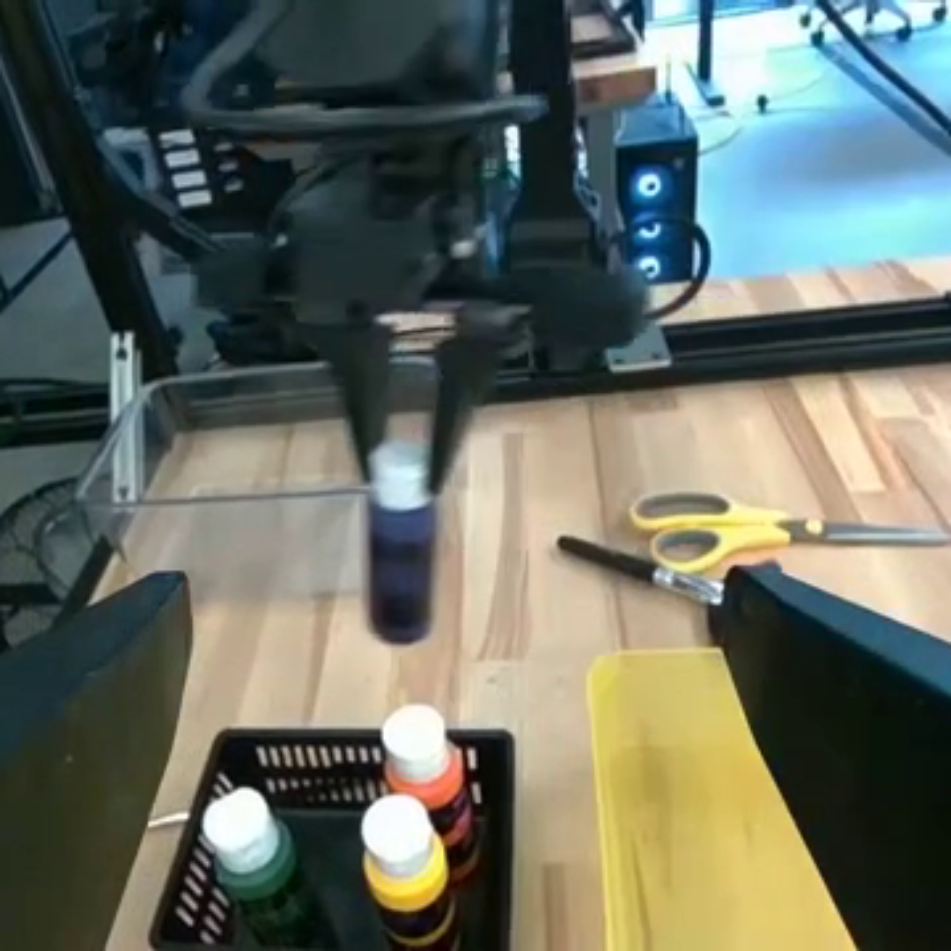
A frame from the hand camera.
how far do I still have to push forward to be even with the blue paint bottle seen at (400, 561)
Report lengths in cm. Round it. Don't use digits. Twenty-five centimetres
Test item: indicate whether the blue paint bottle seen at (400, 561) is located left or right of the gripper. Left
